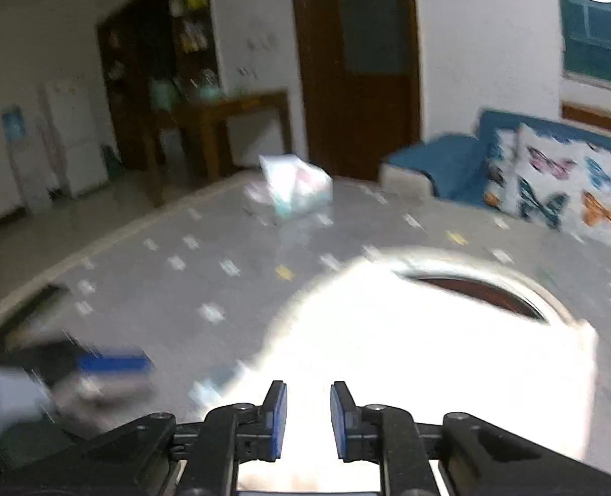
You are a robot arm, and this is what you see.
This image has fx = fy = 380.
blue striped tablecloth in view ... NO
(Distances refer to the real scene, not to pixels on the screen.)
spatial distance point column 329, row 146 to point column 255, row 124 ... 63 centimeters
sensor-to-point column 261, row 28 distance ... 238 centimeters
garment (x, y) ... column 434, row 353
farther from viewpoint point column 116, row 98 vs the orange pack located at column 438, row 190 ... not visible
